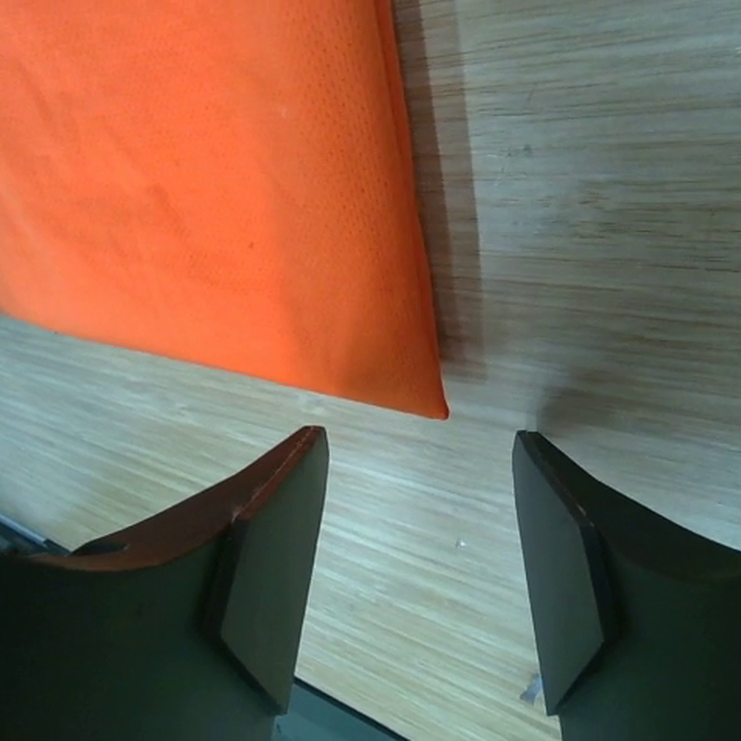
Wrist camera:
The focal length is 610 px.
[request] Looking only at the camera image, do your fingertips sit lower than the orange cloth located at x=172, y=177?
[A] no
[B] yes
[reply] [B]
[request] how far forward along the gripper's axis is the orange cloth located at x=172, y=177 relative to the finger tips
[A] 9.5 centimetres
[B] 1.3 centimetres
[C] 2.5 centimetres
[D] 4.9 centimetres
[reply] [D]
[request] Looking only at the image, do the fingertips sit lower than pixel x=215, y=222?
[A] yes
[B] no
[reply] [A]
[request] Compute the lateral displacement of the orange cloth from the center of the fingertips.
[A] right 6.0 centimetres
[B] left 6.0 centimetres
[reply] [B]
